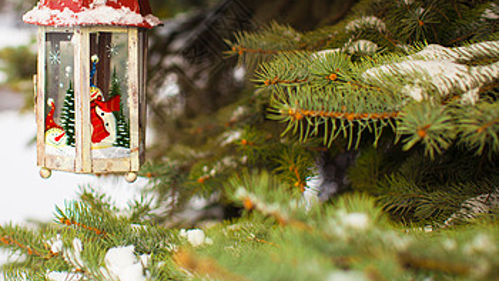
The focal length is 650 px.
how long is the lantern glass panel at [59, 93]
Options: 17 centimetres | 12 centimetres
12 centimetres
